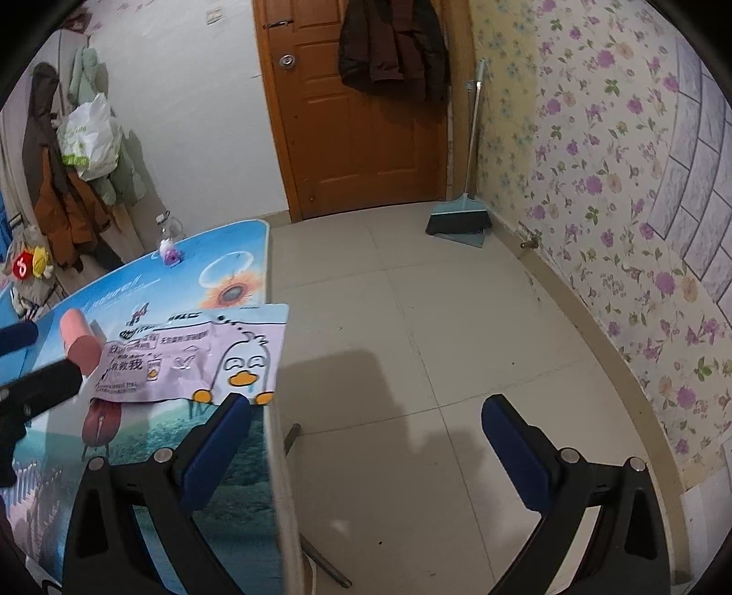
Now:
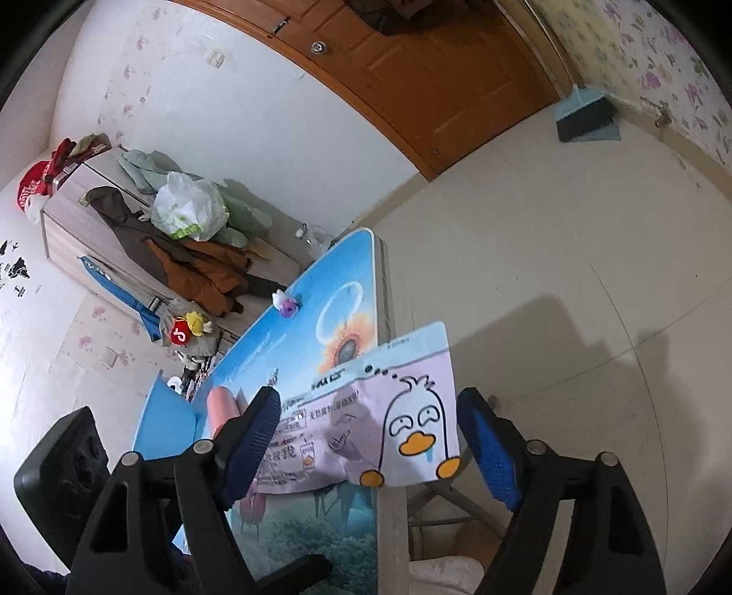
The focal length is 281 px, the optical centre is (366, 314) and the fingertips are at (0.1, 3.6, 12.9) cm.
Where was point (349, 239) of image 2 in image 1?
[243, 223]
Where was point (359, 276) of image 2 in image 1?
[251, 248]
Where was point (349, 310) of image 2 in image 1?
[237, 268]
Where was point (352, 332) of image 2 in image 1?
[239, 282]
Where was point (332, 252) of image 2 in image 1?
[222, 229]
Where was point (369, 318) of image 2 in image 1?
[258, 275]
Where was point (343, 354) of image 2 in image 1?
[228, 295]
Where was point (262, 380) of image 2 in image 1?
[125, 313]
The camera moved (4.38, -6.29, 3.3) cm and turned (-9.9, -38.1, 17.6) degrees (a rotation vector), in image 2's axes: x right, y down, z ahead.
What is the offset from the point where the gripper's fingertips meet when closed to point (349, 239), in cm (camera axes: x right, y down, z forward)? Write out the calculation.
In image 1: (243, 223)
Lens distortion: too large to triangulate
Estimated depth ≈ 26.1 cm
Right of the camera = (x - centre x) * depth / focal length = (349 - 366) * 26.1 / 281 = -1.6 cm
Down from the camera = (y - centre y) * depth / focal length = (239 - 314) * 26.1 / 281 = -7.0 cm
Offset = (right, down, depth) - fingertips = (-1.6, -7.0, 26.1) - (0.1, 3.6, 12.9) = (-1.7, -10.6, 13.2) cm
Between the fingers? no
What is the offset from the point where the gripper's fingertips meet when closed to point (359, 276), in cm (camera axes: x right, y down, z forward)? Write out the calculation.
In image 1: (251, 248)
Lens distortion: small
Without the rotation = (251, 248) rotated by (9.9, 38.1, -17.6) degrees = (420, 208)
Disparity in y = 208 - 276 = -68 px
Pixels from centre = 208 - 314 = -106 px
Depth = (focal length * move down - pixels from centre * move ahead) / disparity = (281 * (-6.29) - (-106) * 3.3) / (-68) = (-1767.49 - (-349.8)) / (-68) = -1417.69 / (-68) = 20.8 cm
Right of the camera = (x - centre x) * depth / focal length = (359 - 366) * 20.8 / 281 = -0.5 cm
Down from the camera = (y - centre y) * depth / focal length = (276 - 314) * 20.8 / 281 = -2.8 cm
Offset = (right, down, depth) - fingertips = (-0.5, -2.8, 20.8) - (0.1, 3.6, 12.9) = (-0.6, -6.4, 7.9) cm
Between the fingers? no
